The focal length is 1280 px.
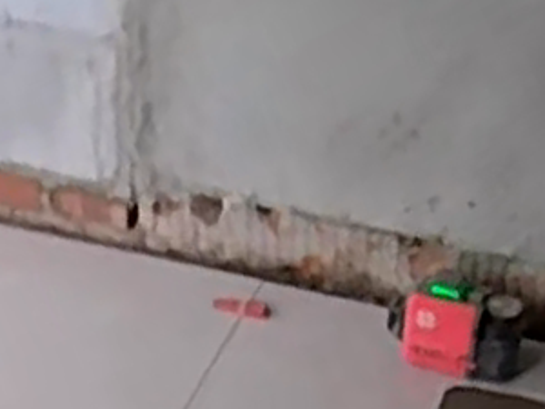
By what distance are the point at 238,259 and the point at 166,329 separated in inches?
7.08

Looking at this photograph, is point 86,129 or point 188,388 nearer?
point 188,388

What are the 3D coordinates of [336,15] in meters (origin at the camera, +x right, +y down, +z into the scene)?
(0.075, -0.219, 1.477)

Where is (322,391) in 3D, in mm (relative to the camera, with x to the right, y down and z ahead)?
(58, 217, 1483)

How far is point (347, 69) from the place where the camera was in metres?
1.504

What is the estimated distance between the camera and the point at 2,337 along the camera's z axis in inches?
61.11

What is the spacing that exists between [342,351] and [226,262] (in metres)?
0.243

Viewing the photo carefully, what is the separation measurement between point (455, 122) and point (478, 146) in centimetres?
4.0

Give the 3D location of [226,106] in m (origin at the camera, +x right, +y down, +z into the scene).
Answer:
(-0.057, -0.120, 1.569)

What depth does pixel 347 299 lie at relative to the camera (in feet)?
5.389

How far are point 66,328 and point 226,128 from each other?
311 mm

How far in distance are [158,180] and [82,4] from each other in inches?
9.98

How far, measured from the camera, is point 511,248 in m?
1.541

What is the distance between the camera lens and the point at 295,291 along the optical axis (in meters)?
1.643

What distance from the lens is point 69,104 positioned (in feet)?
5.409

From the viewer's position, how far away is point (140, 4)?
5.049ft

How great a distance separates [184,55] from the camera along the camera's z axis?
5.097 ft

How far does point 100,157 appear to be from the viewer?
167.9 centimetres

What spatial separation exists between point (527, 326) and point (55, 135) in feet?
2.167
